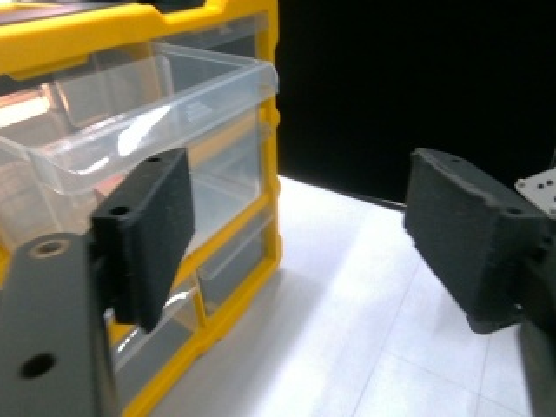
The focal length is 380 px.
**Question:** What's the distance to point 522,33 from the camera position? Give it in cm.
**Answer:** Around 95.6 cm.

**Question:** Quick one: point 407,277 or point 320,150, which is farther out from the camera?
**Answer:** Probably point 320,150.

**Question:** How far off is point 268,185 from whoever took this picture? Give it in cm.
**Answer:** Maybe 40.1 cm.

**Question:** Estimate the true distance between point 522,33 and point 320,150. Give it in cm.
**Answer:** I'd say 68.1 cm.

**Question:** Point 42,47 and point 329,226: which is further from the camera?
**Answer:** Point 329,226 is the farther one.

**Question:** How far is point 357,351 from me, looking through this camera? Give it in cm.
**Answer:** Looks like 38.7 cm.

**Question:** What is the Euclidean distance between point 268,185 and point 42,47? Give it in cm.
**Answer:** It's about 25.4 cm.

